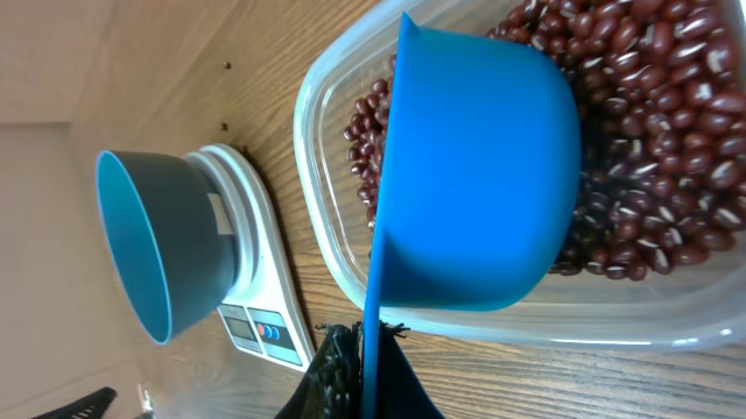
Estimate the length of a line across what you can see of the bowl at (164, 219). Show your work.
True size ~ 13.6 cm
Edges: (139, 152), (199, 319)
Size in pixels = sqrt((199 - 139)**2 + (319 - 152)**2) = 177 px
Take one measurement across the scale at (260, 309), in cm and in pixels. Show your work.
True size ~ 21.5 cm
Edges: (213, 145), (275, 362)
Size in pixels = sqrt((275 - 213)**2 + (362 - 145)**2) = 226 px
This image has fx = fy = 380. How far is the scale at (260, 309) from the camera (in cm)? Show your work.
Distance = focal length * true size / size in pixels = 380 * 21.5 / 226 = 36.2 cm
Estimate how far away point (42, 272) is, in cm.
86.6
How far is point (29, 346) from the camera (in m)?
0.843
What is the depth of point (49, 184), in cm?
88.1
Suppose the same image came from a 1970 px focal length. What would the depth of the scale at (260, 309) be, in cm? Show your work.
Distance = focal length * true size / size in pixels = 1970 * 21.5 / 226 = 187.4 cm
